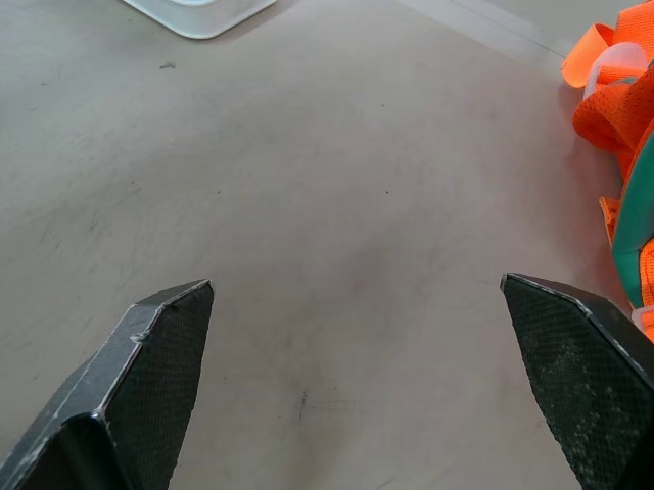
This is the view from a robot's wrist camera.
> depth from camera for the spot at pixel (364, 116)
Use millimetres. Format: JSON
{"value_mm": 211}
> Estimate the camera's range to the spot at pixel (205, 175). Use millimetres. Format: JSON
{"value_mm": 177}
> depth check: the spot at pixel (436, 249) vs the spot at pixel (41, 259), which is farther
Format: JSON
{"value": "spot at pixel (436, 249)"}
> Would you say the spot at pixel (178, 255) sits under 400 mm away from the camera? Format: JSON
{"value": true}
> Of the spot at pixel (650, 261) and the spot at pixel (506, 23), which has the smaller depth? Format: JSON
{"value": "spot at pixel (650, 261)"}
